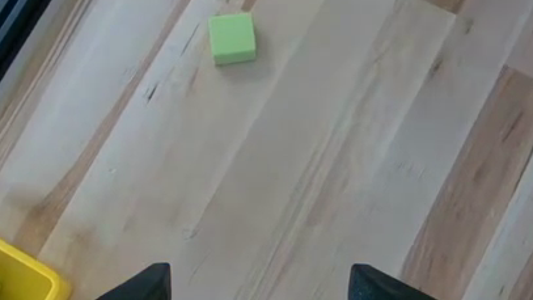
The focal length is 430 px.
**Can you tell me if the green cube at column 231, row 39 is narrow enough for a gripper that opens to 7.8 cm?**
Yes.

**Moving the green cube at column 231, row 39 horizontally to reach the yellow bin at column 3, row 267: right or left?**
left

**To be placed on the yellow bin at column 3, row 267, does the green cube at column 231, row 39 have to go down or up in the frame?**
down

